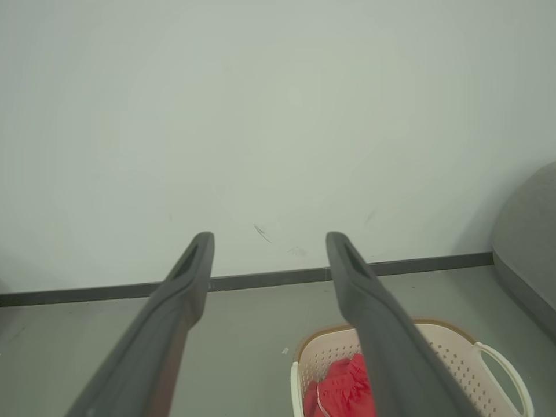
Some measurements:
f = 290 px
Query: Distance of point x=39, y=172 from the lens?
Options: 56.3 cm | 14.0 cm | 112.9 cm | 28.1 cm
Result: 56.3 cm
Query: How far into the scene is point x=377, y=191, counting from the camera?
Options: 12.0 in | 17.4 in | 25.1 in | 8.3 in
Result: 25.1 in
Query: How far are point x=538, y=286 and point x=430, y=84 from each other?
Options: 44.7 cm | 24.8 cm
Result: 44.7 cm
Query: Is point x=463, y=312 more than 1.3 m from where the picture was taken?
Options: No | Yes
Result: No
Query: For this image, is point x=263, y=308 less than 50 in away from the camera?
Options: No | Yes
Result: Yes
